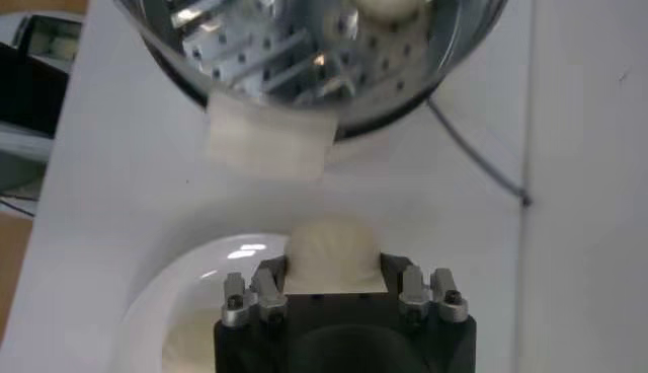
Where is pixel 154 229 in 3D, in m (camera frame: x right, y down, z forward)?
(-0.194, 0.042, 0.374)

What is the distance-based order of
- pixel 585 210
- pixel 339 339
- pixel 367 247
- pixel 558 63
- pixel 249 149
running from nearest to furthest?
pixel 339 339 < pixel 249 149 < pixel 367 247 < pixel 585 210 < pixel 558 63

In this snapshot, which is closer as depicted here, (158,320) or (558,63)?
(158,320)

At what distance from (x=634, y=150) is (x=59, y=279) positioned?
0.661 m

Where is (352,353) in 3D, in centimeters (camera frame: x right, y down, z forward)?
(1.0, 6.1, 12.7)

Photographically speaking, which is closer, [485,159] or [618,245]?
[618,245]

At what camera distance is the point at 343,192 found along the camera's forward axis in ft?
1.325

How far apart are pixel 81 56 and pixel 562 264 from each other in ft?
2.052

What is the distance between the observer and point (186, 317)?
0.356 metres

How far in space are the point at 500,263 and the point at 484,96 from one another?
21.7cm

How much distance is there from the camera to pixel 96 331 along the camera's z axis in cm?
35.4

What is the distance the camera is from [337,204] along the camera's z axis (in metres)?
0.401

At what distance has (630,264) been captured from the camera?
0.329 m

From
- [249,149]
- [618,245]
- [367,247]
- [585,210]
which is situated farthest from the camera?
[585,210]

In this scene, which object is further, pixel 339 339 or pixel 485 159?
pixel 485 159

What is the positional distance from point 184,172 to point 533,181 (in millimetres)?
438

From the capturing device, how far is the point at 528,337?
1.330ft

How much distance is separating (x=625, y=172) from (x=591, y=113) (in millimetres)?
115

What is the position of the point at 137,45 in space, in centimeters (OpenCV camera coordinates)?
(-22.7, -17.6, 39.6)

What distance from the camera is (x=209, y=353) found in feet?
1.154

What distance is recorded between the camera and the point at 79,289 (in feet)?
1.173

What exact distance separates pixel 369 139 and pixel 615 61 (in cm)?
37.7

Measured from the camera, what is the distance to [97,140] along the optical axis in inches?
14.90
